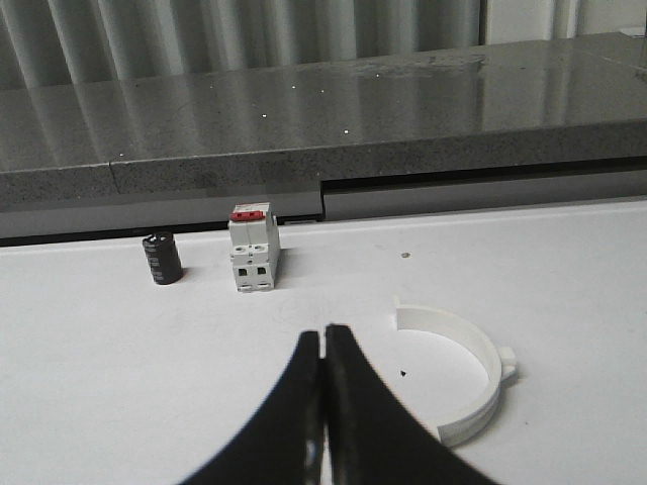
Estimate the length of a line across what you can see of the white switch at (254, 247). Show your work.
Actual span ≈ 8.3 cm
Opposite edges: (252, 203), (257, 290)
Span in pixels = sqrt((257 - 252)^2 + (290 - 203)^2) = 87 px
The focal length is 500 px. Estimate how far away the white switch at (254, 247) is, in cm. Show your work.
Depth = focal length * actual span / span in pixels = 500 * 8.3 / 87 = 47.7 cm
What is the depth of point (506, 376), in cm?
33.3
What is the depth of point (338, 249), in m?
0.532
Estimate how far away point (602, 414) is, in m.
0.313
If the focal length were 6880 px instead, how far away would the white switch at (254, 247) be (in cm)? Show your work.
Depth = focal length * actual span / span in pixels = 6880 * 8.3 / 87 = 656.4 cm
